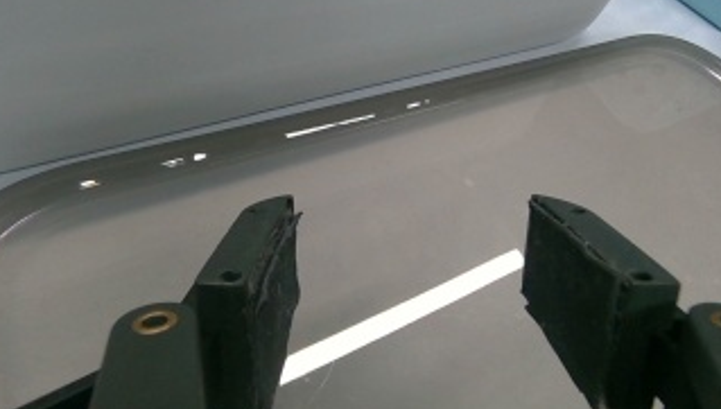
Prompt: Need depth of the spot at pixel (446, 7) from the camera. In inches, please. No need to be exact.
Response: 7 inches

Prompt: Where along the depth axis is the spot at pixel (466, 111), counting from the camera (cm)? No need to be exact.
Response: 19 centimetres

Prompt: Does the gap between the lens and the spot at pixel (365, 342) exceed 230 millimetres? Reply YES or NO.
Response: NO

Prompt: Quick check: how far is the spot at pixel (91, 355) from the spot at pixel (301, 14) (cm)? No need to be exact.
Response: 10 centimetres

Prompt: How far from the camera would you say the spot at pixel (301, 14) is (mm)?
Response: 140 millimetres

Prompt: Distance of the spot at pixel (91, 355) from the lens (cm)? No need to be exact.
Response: 12 centimetres

